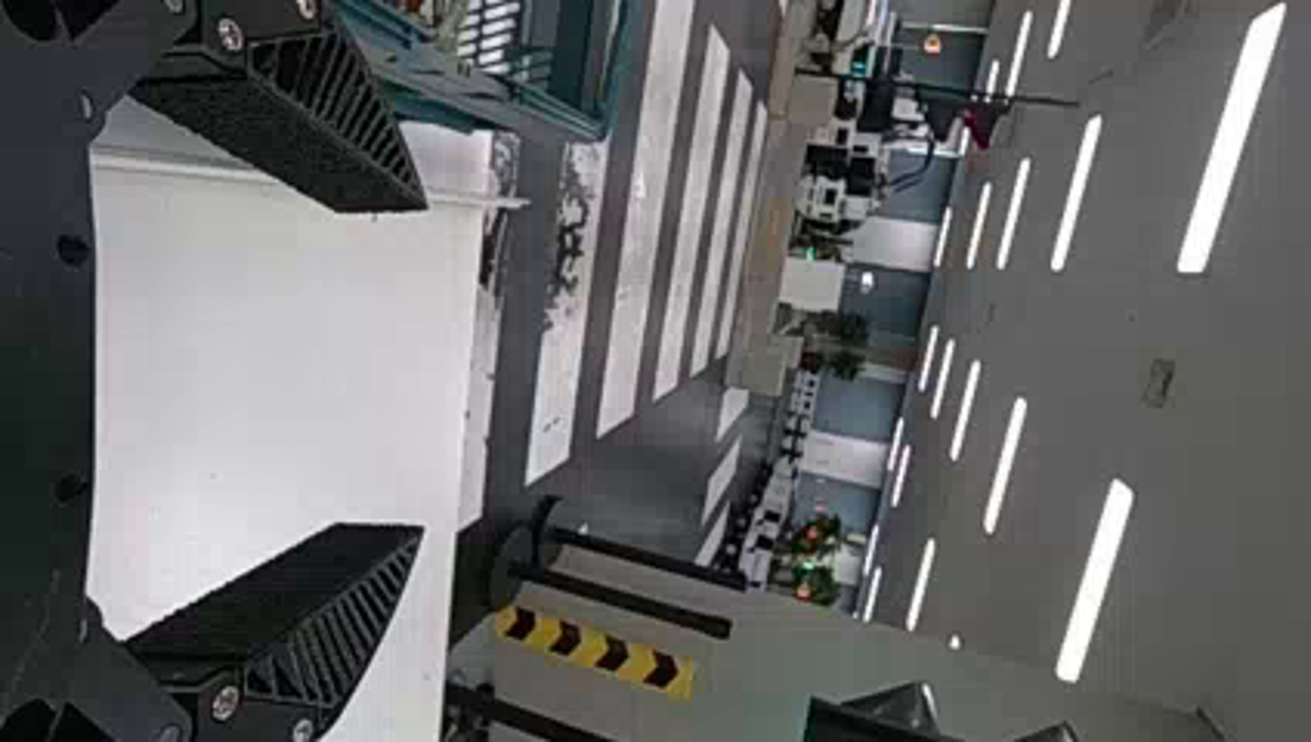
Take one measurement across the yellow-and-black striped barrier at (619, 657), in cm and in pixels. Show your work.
True size ≈ 77.4 cm
Opposite edges: (496, 617), (689, 681)
Size in the image = √((689 − 496)² + (681 − 617)²) = 203 px
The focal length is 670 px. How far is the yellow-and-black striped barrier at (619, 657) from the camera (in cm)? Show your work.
Depth = focal length × true size ÷ size in the image = 670 × 77.4 ÷ 203 = 255.5 cm
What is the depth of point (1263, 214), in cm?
289.3
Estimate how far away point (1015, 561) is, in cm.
517.0
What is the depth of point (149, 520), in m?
0.349
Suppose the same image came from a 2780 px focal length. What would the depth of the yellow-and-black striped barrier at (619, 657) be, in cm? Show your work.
Depth = focal length × true size ÷ size in the image = 2780 × 77.4 ÷ 203 = 1060.0 cm
